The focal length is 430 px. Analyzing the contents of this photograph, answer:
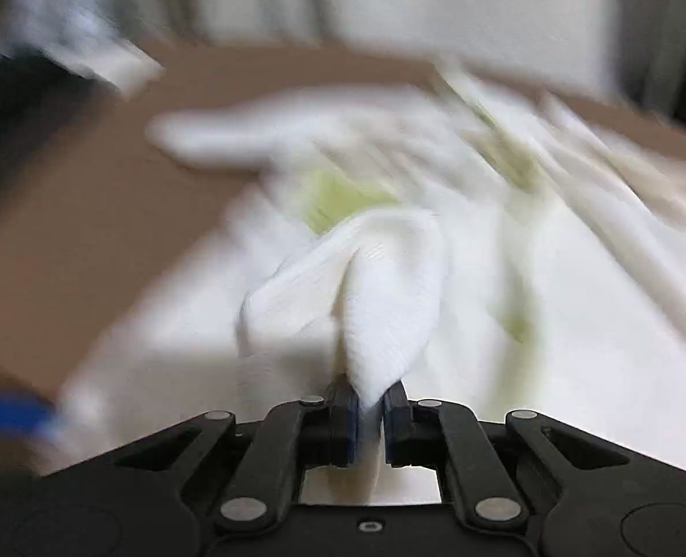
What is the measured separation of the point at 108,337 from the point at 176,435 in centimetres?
19.2

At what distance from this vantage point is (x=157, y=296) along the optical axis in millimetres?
255

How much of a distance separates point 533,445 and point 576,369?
0.551 ft

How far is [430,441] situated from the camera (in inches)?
3.58

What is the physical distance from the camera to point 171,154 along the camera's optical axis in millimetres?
358

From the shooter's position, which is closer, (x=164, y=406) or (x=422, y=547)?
(x=422, y=547)

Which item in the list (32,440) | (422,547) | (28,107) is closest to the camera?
(422,547)

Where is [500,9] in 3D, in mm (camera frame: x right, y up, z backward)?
(240, 428, -550)

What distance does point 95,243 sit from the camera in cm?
29.7

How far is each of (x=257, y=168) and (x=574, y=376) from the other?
0.272 meters

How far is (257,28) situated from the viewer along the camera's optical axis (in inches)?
31.60

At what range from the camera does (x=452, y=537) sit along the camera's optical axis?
0.051 m

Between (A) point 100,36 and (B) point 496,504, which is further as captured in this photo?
(A) point 100,36

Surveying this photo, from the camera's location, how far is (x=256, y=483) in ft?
0.208

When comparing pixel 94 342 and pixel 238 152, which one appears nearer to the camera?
pixel 94 342

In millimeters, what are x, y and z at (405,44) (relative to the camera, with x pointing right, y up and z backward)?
(100, 396, -647)

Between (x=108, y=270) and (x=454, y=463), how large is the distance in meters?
0.280

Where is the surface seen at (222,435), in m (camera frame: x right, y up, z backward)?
(-0.025, -0.032, -0.081)

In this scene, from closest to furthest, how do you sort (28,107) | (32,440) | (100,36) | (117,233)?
(32,440)
(117,233)
(28,107)
(100,36)

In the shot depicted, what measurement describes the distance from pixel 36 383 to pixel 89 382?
4.8cm

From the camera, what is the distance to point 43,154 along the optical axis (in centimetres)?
42.6

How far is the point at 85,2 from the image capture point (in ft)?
2.823

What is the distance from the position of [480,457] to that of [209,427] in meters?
0.055
